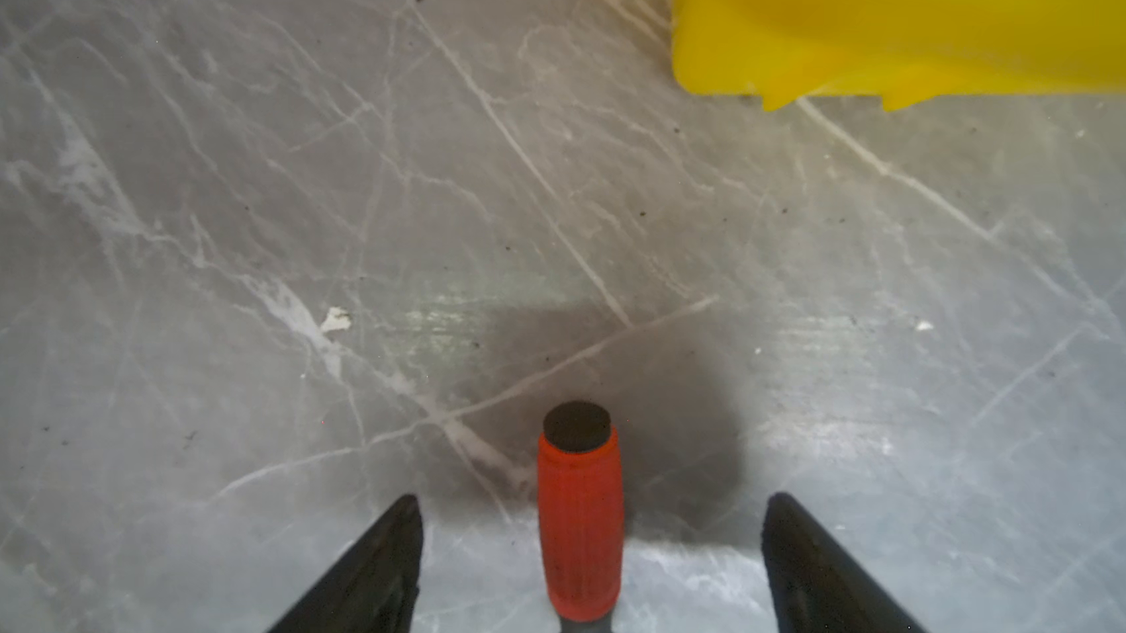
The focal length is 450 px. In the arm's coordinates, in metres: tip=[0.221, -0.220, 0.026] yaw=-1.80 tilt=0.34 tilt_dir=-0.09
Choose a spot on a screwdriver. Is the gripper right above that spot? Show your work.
Screwdriver: pixel (580, 523)
Going straight down, the gripper lands at: (596, 524)
Offset right in the image ~ -0.003 m
Offset up in the image ~ 0.000 m
Image right, in the arm's axes = (cos(yaw), sin(yaw)) = (cos(-1.80), sin(-1.80)) = (-0.227, -0.974)
Image up, in the arm's axes = (-sin(yaw), cos(yaw)) = (0.974, -0.227)
Move = offset right * image right + offset up * image up = -0.003 * (-0.227, -0.974) + 0.000 * (0.974, -0.227) = (0.001, 0.003) m
Goal = tip + move = (0.221, -0.220) + (0.001, 0.003) = (0.222, -0.217) m
Length of the move = sqrt(0.001**2 + 0.003**2) = 0.003 m
Lined up (within 0.02 m)? 0.003 < 0.02, so yes
